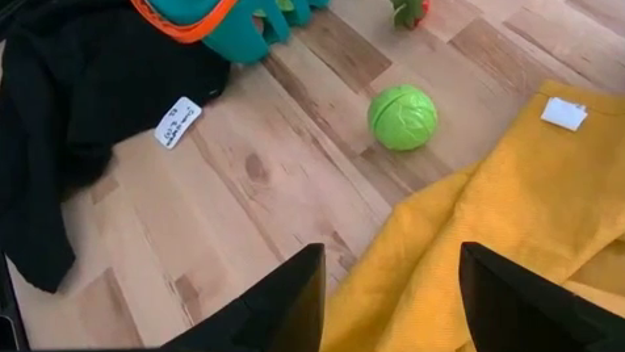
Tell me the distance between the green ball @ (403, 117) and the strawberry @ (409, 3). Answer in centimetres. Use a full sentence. The distance of the green ball @ (403, 117) from the strawberry @ (409, 3) is about 12.1 centimetres.
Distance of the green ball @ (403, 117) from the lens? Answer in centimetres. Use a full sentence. In camera coordinates, the green ball @ (403, 117) has a depth of 30.4 centimetres.
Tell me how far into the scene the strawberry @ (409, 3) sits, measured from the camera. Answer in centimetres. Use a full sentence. From the viewpoint of this photo, the strawberry @ (409, 3) is 36.0 centimetres away.
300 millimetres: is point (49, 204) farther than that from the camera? Yes.
